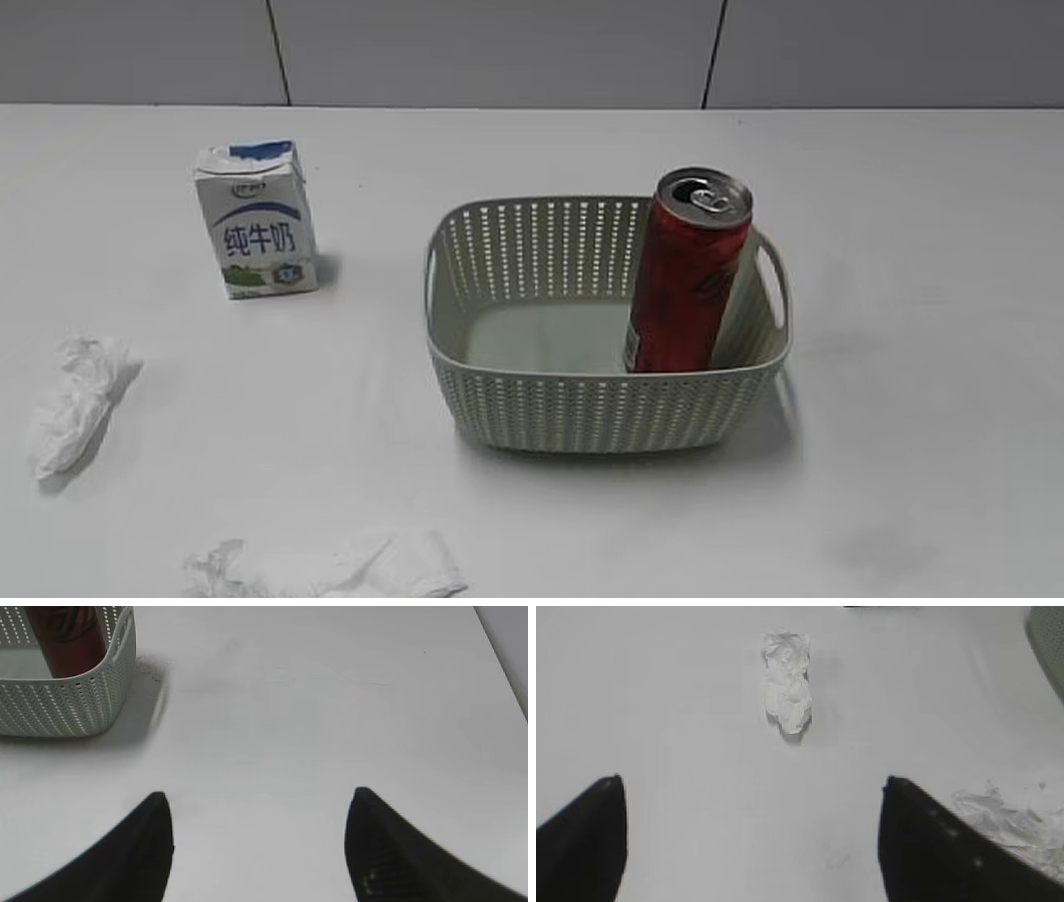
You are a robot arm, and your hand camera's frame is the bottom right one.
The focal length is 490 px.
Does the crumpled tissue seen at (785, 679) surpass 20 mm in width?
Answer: Yep.
